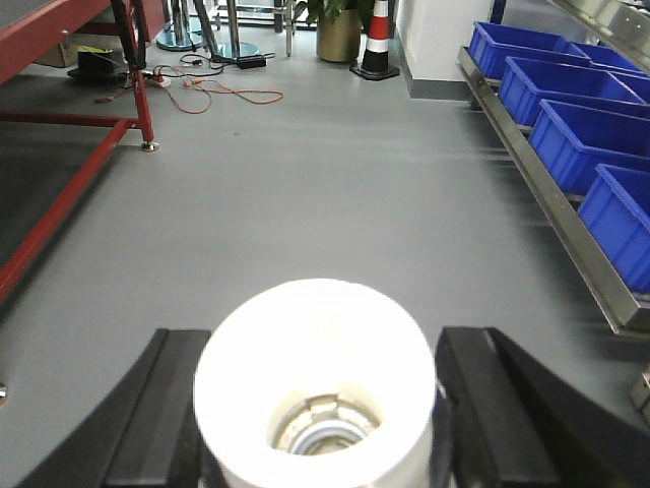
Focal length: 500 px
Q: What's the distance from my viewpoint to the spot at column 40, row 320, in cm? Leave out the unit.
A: 154.6
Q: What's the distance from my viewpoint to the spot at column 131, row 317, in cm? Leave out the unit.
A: 157.1
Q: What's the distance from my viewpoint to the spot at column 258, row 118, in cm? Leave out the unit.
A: 264.9
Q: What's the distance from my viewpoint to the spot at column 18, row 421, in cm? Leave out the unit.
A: 128.9
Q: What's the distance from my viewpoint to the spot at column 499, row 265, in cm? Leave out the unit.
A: 185.3
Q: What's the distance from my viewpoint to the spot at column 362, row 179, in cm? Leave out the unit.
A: 224.7
